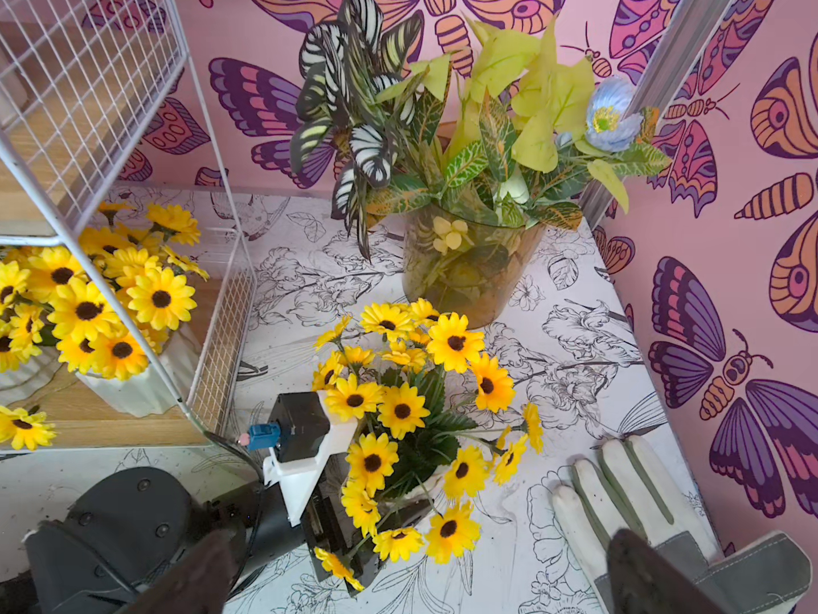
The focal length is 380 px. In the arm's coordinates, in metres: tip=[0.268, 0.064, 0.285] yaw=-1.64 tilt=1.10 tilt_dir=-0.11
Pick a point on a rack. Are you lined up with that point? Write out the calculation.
Rack: at (31, 193)
Spot straight below the gripper: (395, 613)
Error right in the picture ≈ -0.157 m
Error up in the picture ≈ 0.117 m
Picture right, in the arm's axes = (cos(yaw), sin(yaw)) = (cos(-1.64), sin(-1.64)) = (-0.069, -0.998)
Picture up, in the arm's axes = (-sin(yaw), cos(yaw)) = (0.998, -0.069)
Move = error right × picture right + error up × picture up = -0.157 × (-0.069, -0.998) + 0.117 × (0.998, -0.069) = (0.128, 0.149) m
Target = tip + move = (0.268, 0.064) + (0.128, 0.149) = (0.396, 0.213) m
Length of the move = √(0.128² + 0.149²) = 0.196 m
Lined up (within 0.02 m)? 0.196 ≥ 0.02, so no
